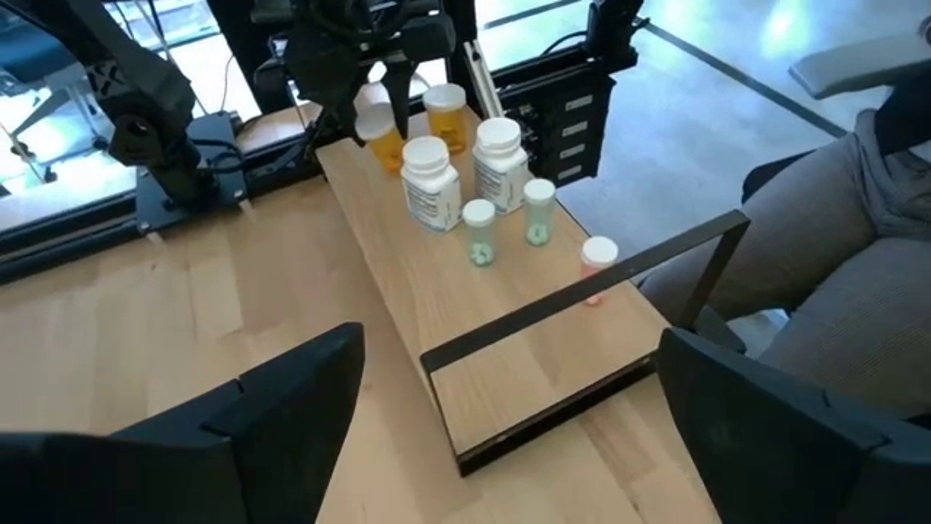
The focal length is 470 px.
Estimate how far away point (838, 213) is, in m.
0.594
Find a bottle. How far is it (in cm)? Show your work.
Location: (428, 172)
Opposite edges: (426, 138), (436, 232)
Span in the image = sqrt((436 - 426)^2 + (232 - 138)^2) = 95 px
Actual span: about 8.9 cm
Depth = focal length * actual span / span in the image = 470 * 8.9 / 95 = 44.0 cm
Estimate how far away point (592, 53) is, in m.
0.684
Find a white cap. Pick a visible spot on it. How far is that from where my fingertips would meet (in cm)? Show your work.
Where the fingertips would meet: pixel (513, 349), depth: about 11.0 cm
White cap: pixel (600, 248), depth: about 35.4 cm
Forward = object depth - fingertip depth = 35.4 - 11.0 = 24.4 cm
Right of the fingertips: about 8.8 cm
Down from the fingertips: about -3.3 cm
Distance = sqrt(forward^2 + right^2 + down^2) = sqrt(24.4^2 + 8.8^2 + (-3.3)^2) = 26.1 cm
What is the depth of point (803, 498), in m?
0.066
